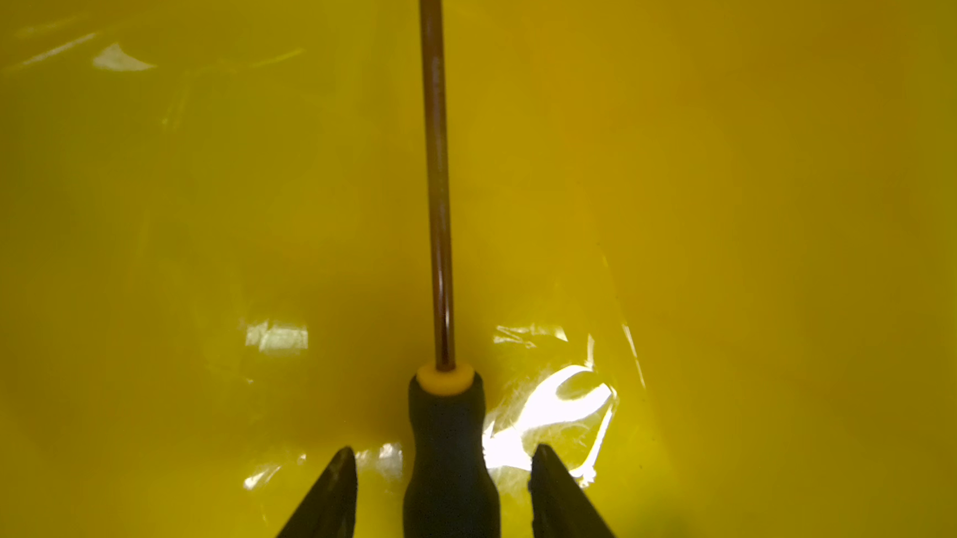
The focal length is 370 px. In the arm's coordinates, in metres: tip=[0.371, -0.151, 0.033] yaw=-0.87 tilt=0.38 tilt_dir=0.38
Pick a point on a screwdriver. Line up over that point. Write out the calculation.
Screwdriver: at (450, 497)
Going straight down, the gripper lands at: (444, 474)
Gap right in the image ~ 0.000 m
Gap up in the image ~ 0.001 m
Image right, in the arm's axes = (cos(yaw), sin(yaw)) = (cos(-0.87), sin(-0.87)) = (0.645, -0.764)
Image up, in the arm's axes = (-sin(yaw), cos(yaw)) = (0.764, 0.645)
Move = gap right * image right + gap up * image up = 0.000 * (0.645, -0.764) + 0.001 * (0.764, 0.645) = (0.001, 0.001) m
New position = tip + move = (0.371, -0.151) + (0.001, 0.001) = (0.372, -0.150) m
Distance to move = sqrt(0.001**2 + 0.001**2) = 0.001 m
Already lined up (within 0.02 m)? 0.001 < 0.02, so yes
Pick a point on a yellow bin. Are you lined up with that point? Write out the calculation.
Yellow bin: at (218, 148)
Going straight down, the gripper lands at: (444, 474)
Gap right in the image ~ -0.052 m
Gap up in the image ~ 0.075 m
Image right, in the arm's axes = (cos(yaw), sin(yaw)) = (cos(-0.87), sin(-0.87)) = (0.645, -0.764)
Image up, in the arm's axes = (-sin(yaw), cos(yaw)) = (0.764, 0.645)
Move = gap right * image right + gap up * image up = -0.052 * (0.645, -0.764) + 0.075 * (0.764, 0.645) = (0.024, 0.088) m
New position = tip + move = (0.371, -0.151) + (0.024, 0.088) = (0.395, -0.063) m
Distance to move = sqrt(0.024**2 + 0.088**2) = 0.091 m
Lined up (within 0.02 m)? 0.091 >= 0.02, so no
